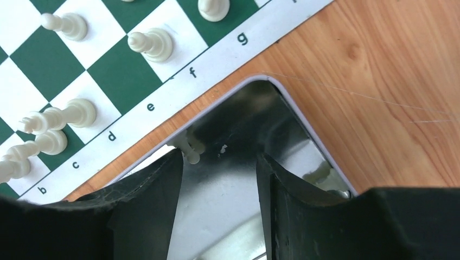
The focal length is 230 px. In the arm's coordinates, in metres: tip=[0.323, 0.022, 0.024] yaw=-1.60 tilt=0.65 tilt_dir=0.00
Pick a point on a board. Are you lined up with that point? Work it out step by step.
Board: pixel (56, 70)
Going straight down, the gripper lands at: (219, 151)
Error right in the picture ≈ -0.107 m
Error up in the picture ≈ 0.056 m
Picture right, in the arm's axes = (cos(yaw), sin(yaw)) = (cos(-1.60), sin(-1.60)) = (-0.029, -1.000)
Picture up, in the arm's axes = (-sin(yaw), cos(yaw)) = (1.000, -0.029)
Move = error right × picture right + error up × picture up = -0.107 × (-0.029, -1.000) + 0.056 × (1.000, -0.029) = (0.059, 0.105) m
Goal = tip + move = (0.323, 0.022) + (0.059, 0.105) = (0.382, 0.127) m
Length of the move = √(0.059² + 0.105²) = 0.120 m
Lined up (within 0.02 m)? 0.120 ≥ 0.02, so no
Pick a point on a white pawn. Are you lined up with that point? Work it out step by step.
White pawn: pixel (69, 24)
Going straight down, the gripper lands at: (219, 151)
Error right in the picture ≈ -0.086 m
Error up in the picture ≈ 0.082 m
Picture right, in the arm's axes = (cos(yaw), sin(yaw)) = (cos(-1.60), sin(-1.60)) = (-0.029, -1.000)
Picture up, in the arm's axes = (-sin(yaw), cos(yaw)) = (1.000, -0.029)
Move = error right × picture right + error up × picture up = -0.086 × (-0.029, -1.000) + 0.082 × (1.000, -0.029) = (0.084, 0.084) m
Goal = tip + move = (0.323, 0.022) + (0.084, 0.084) = (0.407, 0.106) m
Length of the move = √(0.084² + 0.084²) = 0.119 m
Lined up (within 0.02 m)? 0.119 ≥ 0.02, so no
